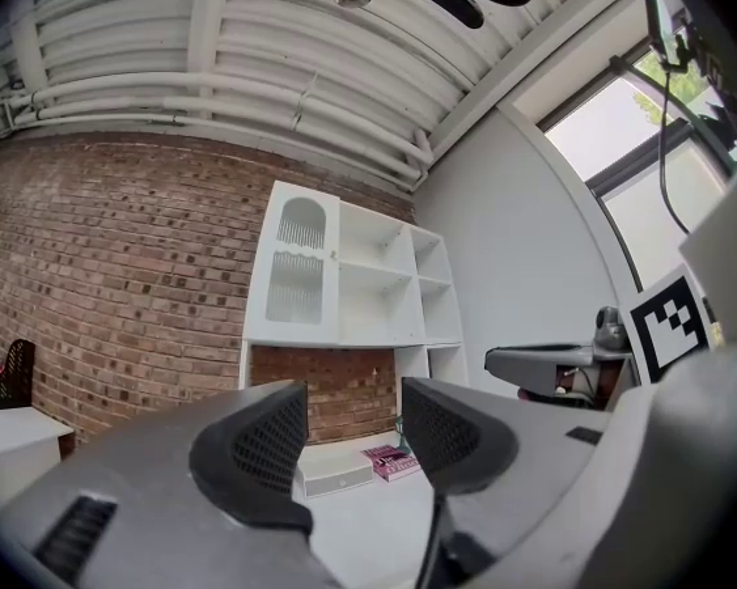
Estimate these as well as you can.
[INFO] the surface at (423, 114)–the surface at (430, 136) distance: 21 cm
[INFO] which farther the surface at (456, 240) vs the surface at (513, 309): The surface at (456, 240)
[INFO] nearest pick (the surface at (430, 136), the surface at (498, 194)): The surface at (498, 194)
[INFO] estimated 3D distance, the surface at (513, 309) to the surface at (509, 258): 28 cm
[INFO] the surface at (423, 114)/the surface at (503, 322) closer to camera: The surface at (503, 322)
